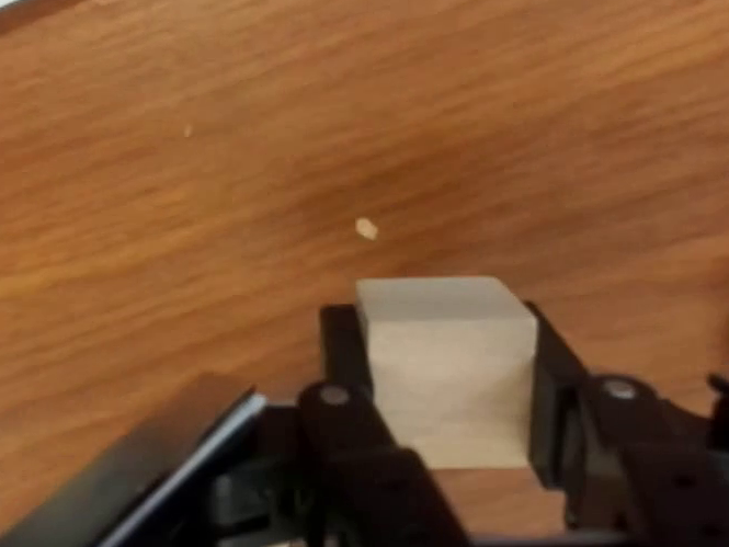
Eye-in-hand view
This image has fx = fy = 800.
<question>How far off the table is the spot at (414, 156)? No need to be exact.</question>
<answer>0.00m.</answer>
